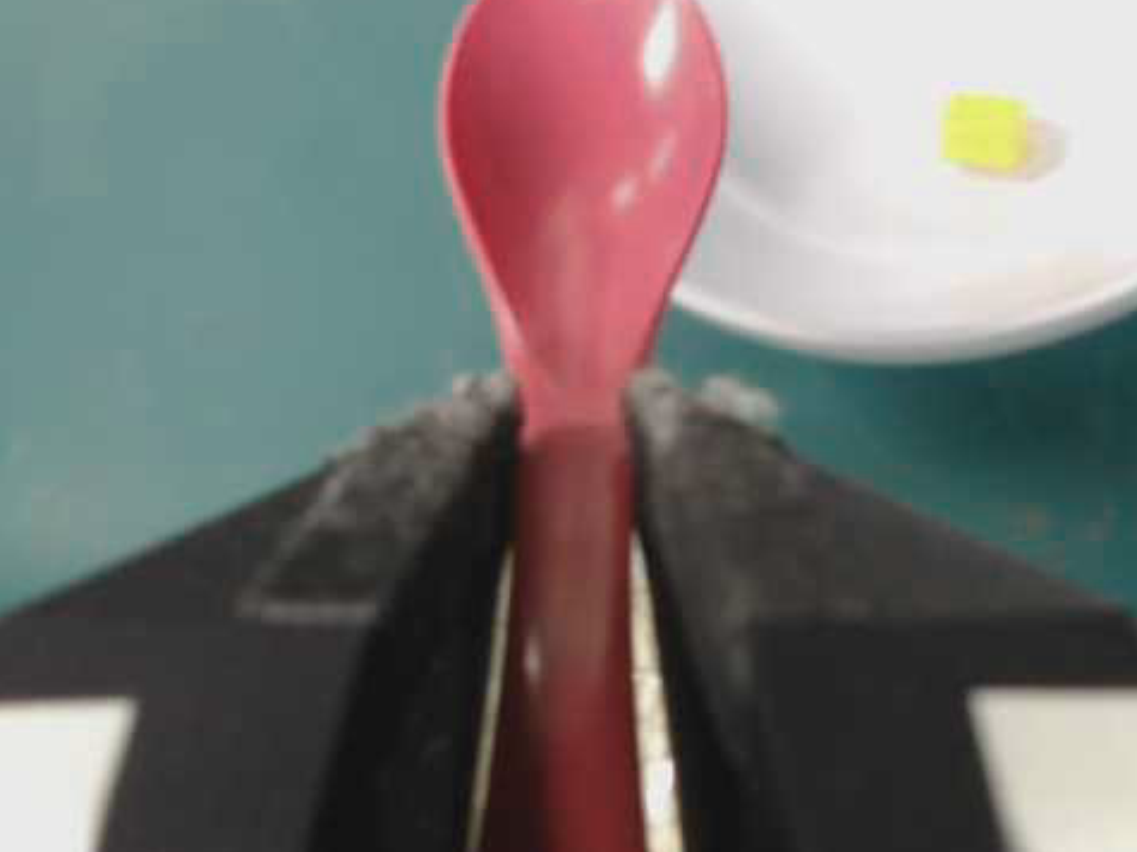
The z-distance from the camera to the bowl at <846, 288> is 29.4 cm.
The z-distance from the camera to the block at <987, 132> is 29.8 cm.
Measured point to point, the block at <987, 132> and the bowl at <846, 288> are 4.1 cm apart.
